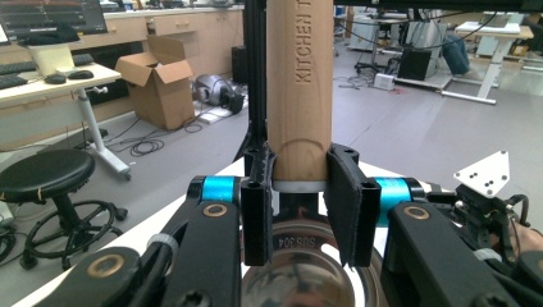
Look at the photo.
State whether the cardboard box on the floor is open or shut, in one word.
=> Open
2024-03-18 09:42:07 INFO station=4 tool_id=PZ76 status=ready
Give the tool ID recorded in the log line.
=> Tool ID PZ76
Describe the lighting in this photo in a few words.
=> Bright, even indoor lighting
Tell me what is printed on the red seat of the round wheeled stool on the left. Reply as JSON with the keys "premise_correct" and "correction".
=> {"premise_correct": false, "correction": "The stool's round seat is black, not red, and no print can be seen on it."}
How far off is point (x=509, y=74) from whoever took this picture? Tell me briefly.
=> Somewhere near 3.96 meters.
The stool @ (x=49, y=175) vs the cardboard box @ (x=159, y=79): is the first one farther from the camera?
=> No.
